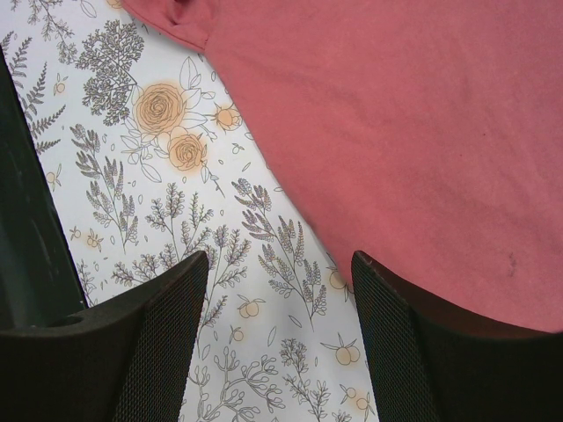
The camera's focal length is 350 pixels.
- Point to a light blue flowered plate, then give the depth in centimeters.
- not in this picture
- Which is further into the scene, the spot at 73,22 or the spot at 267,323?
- the spot at 73,22
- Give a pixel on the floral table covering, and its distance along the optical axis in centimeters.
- 175,202, 24.7 cm
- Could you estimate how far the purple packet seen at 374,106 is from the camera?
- not in frame
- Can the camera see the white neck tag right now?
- no
